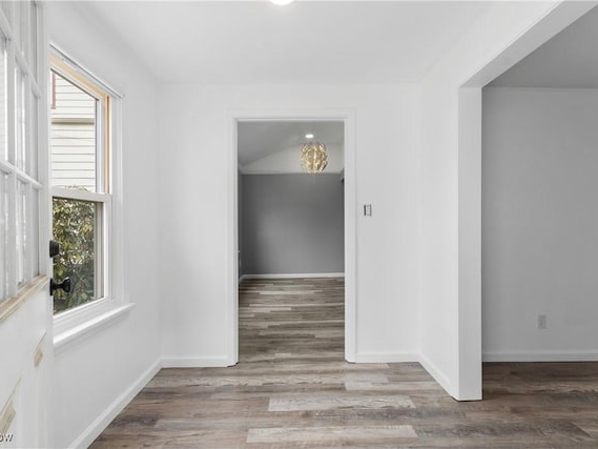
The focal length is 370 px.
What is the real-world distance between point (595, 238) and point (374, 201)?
6.38 feet

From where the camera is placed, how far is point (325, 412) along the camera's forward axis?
7.67ft

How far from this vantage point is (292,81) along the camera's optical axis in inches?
121

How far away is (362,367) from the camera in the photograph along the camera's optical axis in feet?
10.1

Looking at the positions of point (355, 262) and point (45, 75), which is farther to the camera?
point (355, 262)

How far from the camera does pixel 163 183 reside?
10.1ft

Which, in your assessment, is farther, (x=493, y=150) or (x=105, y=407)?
(x=493, y=150)

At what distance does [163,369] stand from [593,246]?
3817 millimetres

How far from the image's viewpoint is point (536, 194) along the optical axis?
10.7ft

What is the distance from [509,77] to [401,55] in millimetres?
998

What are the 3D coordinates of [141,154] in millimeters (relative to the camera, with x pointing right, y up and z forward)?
(-1179, 526, 2741)

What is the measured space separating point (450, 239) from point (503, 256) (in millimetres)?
1008

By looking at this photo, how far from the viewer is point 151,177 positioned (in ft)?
9.62

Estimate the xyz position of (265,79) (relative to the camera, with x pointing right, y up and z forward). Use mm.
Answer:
(-277, 1185, 3023)

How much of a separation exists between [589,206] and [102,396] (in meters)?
3.99

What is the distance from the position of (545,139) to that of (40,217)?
3.68 meters

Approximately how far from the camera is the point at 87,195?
2.14 m

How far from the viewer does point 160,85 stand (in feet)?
10.1

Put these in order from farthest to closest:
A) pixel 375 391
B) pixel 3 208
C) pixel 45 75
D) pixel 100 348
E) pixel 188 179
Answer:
1. pixel 188 179
2. pixel 375 391
3. pixel 100 348
4. pixel 45 75
5. pixel 3 208

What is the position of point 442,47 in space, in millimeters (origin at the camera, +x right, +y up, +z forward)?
(975, 1198, 2540)

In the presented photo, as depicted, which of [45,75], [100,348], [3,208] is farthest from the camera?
[100,348]

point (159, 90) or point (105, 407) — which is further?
point (159, 90)

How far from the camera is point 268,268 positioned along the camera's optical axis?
8.13 metres
